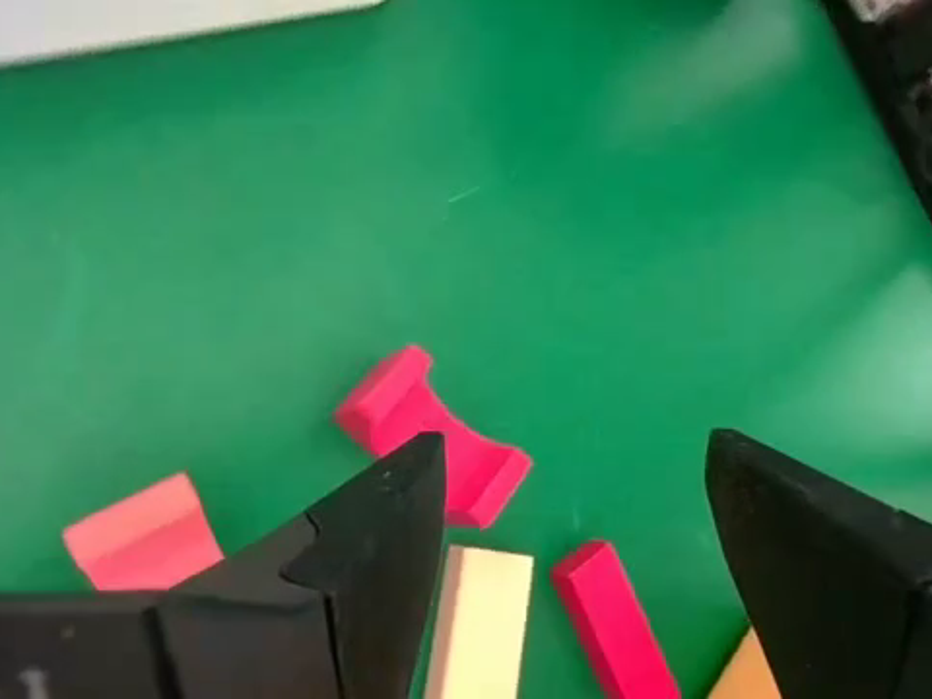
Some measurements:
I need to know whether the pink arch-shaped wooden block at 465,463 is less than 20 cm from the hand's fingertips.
Yes
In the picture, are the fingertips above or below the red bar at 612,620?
Above
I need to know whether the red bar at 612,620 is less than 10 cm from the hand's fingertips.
No
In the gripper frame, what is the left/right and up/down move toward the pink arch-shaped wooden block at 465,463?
Left: 2.8 cm / down: 5.7 cm
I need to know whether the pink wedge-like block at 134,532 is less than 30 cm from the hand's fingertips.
Yes
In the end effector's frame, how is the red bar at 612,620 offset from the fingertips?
Right: 2.7 cm / down: 12.6 cm / forward: 10.0 cm
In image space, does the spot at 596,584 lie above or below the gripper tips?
Below
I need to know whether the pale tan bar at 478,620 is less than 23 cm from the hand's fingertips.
Yes
